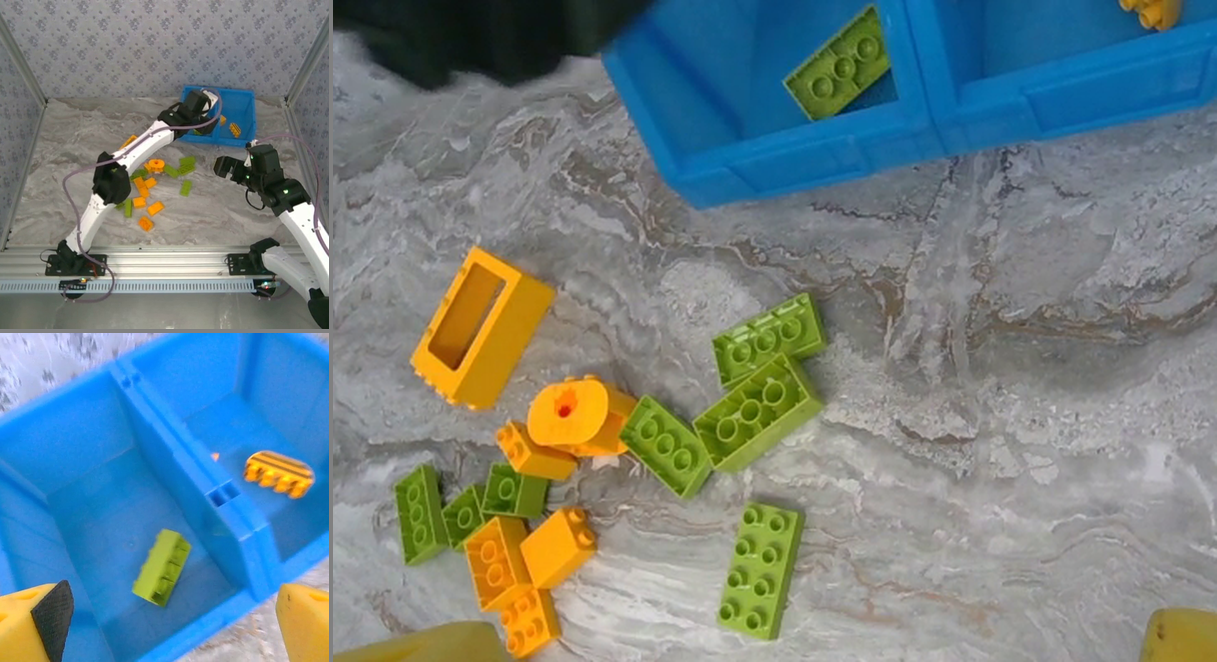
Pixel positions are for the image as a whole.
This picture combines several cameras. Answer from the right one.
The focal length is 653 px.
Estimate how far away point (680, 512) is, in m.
0.366
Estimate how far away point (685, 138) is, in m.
0.360
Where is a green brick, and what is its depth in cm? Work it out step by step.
Position in the image: (840, 64)
Edges: (826, 44), (866, 90)
Span in the image = √((866 − 826)² + (90 − 44)²) = 61 px
Real span ≈ 3.5 cm
Depth = focal length × real span ÷ span in the image = 653 × 3.5 ÷ 61 = 37.5 cm
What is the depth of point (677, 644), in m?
0.345
